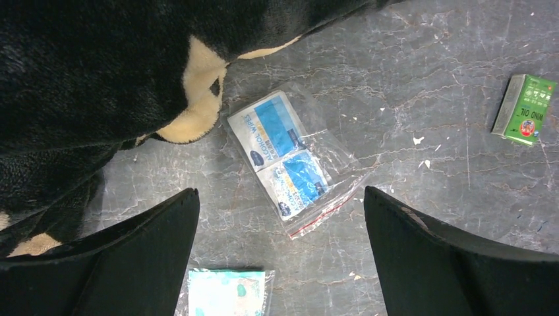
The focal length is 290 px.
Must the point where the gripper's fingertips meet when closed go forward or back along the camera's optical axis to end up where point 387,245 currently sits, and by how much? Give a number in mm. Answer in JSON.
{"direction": "back", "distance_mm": 36}

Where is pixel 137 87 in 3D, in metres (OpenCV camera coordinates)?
(-0.063, -0.031, 0.122)

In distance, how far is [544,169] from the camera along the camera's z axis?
289 millimetres

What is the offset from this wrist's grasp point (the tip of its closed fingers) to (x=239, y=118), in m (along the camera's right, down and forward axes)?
(-0.034, -0.051, 0.080)

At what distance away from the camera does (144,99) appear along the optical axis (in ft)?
0.419

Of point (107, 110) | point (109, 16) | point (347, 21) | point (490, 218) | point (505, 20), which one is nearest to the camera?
point (109, 16)

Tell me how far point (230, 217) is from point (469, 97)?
244mm

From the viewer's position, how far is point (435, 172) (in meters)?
0.270

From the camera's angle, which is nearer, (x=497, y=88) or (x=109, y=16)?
(x=109, y=16)

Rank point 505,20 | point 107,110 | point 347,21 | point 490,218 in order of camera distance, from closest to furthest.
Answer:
1. point 107,110
2. point 347,21
3. point 505,20
4. point 490,218

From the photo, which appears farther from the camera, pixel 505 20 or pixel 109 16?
pixel 505 20

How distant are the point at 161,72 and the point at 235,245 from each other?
17.2 centimetres

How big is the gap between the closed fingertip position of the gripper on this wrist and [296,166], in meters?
0.089

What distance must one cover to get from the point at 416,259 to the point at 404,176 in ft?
0.624

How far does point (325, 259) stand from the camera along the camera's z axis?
10.56 inches

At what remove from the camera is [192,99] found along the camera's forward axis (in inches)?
6.01

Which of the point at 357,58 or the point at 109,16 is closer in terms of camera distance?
the point at 109,16

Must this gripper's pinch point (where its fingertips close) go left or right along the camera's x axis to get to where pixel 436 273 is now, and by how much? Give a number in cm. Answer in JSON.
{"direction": "right", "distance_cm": 4.4}

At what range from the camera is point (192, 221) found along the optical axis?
0.138 m

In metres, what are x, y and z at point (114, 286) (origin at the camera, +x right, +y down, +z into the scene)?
(-0.045, 0.034, 0.075)

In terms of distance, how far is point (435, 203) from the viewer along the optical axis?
276 millimetres

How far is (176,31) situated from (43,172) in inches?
3.41

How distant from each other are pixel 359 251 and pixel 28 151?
253mm

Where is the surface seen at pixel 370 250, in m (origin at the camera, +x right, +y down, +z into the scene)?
(0.083, 0.088, 0.274)

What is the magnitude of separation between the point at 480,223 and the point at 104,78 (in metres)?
0.338

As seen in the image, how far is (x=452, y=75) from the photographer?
0.257 m

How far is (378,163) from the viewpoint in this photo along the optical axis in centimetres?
26.0
